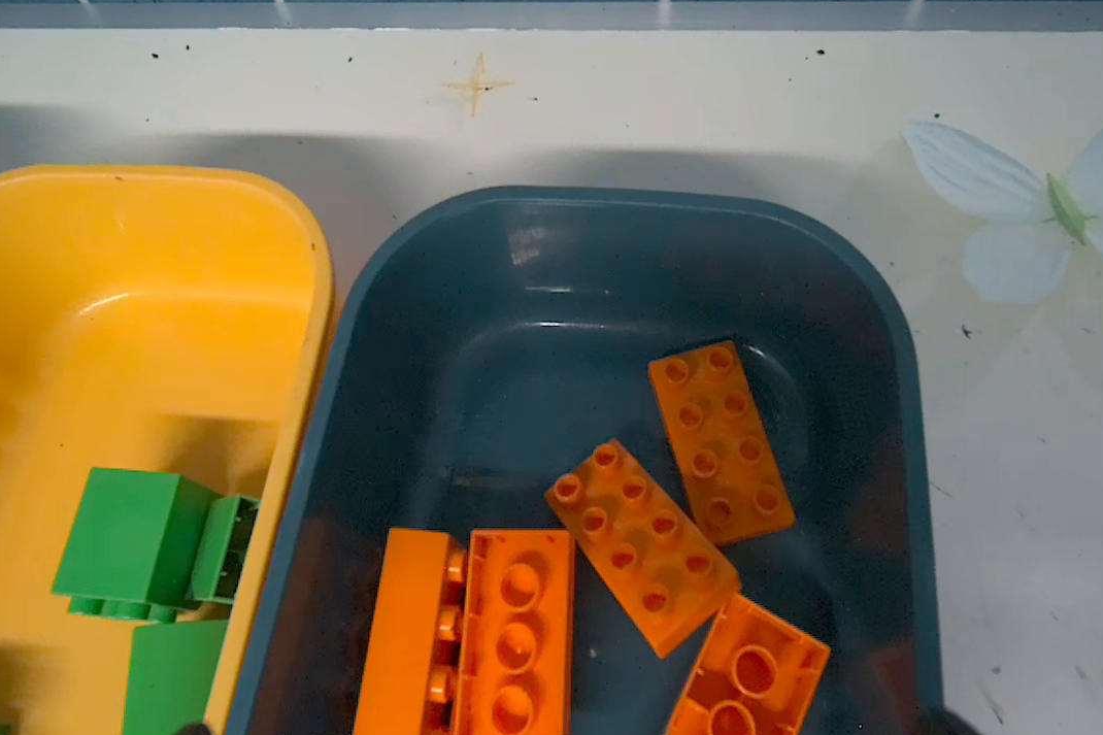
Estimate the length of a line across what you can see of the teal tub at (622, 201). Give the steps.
True size ≈ 16.5 cm
Edge pixels: (273, 565), (933, 565)
Size in pixels = 933 - 273 = 660 px
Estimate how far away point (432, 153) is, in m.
0.316
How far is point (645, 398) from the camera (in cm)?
25.6
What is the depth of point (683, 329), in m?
0.259
